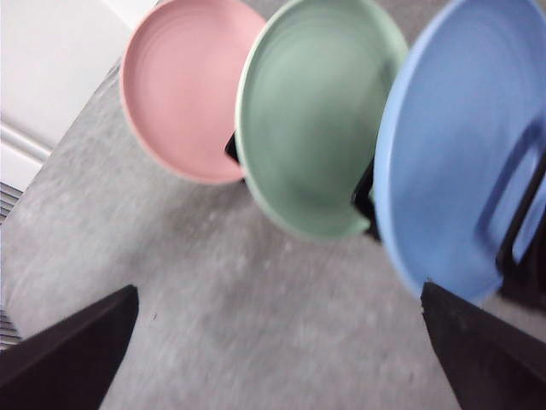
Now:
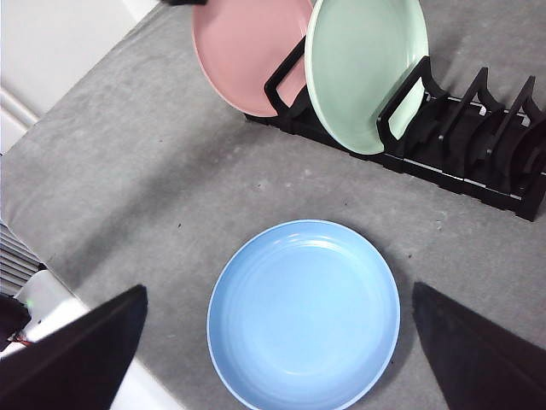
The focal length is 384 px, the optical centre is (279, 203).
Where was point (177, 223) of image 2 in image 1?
[153, 313]
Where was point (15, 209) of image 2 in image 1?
[11, 290]
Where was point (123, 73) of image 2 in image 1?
[104, 121]
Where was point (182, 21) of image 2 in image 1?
hidden
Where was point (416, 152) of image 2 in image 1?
hidden
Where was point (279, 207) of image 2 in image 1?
[257, 295]
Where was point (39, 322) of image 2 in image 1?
out of view
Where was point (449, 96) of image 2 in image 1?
hidden
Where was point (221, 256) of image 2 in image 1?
[196, 361]
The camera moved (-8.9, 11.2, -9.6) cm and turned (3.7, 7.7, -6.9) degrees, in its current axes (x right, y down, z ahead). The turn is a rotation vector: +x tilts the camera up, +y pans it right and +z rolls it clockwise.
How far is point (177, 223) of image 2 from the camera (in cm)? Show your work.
Same point in image 1: (153, 313)
Lens distortion: small
Without the rotation = (153, 313) rotated by (-3.7, -7.7, 6.9) degrees = (74, 327)
Parallax in y = 327 - 223 = 104 px
Pixels from centre = 327 - 203 = 124 px
Depth = (focal length * move down - pixels from centre * move ahead) / parallax = (384 * 11.2 - 124 * (-9.6)) / 104 = (4300.8 - (-1190.4)) / 104 = 5491.2 / 104 = 52.8 cm
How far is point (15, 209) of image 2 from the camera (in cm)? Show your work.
Same point in image 1: (11, 290)
Lens distortion: small
Without the rotation = (11, 290) rotated by (-3.7, -7.7, 6.9) degrees = (-91, 287)
Parallax in x = -91 - 15 = -106 px
Pixels from centre = -91 - 279 = -370 px
Depth = (focal length * move right - pixels from centre * move ahead) / parallax = (384 * (-8.9) - (-370) * (-9.6)) / (-106) = (-3417.6 - 3552) / (-106) = -6969.6 / (-106) = 65.8 cm
